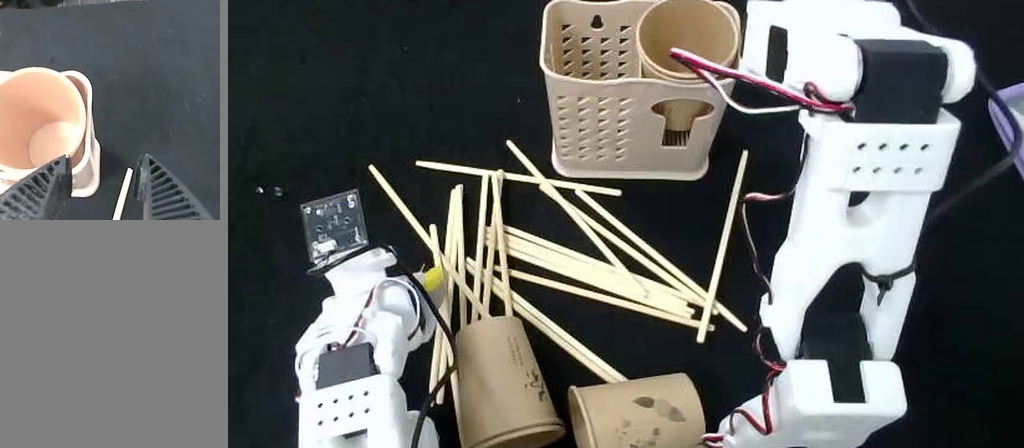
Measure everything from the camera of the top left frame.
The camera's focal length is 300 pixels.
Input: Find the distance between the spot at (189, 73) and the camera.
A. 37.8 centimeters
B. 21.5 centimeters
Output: A
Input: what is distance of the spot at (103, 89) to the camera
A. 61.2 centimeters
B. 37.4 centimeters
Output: B
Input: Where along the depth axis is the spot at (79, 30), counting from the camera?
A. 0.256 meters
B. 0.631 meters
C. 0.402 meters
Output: C
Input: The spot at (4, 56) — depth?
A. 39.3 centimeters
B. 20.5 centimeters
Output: A
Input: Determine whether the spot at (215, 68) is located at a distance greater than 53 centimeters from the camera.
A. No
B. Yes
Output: A
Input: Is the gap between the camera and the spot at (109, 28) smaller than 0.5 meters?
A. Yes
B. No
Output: A
